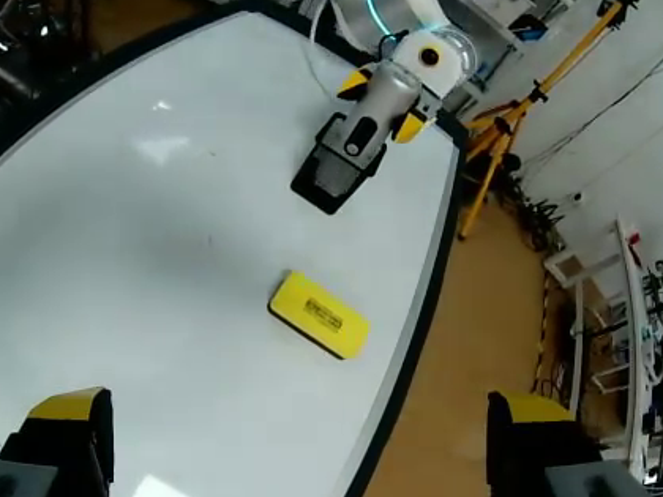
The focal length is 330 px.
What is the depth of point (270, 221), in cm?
40.6
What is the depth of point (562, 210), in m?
2.140
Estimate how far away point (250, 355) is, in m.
0.329
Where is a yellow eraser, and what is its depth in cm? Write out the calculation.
Location: (300, 300)
Edges: (278, 287), (362, 346)
Apparent span = sqrt((362 - 278)^2 + (346 - 287)^2) = 103 px
Real span: about 11.2 cm
Depth = focal length * real span / apparent span = 330 * 11.2 / 103 = 35.9 cm
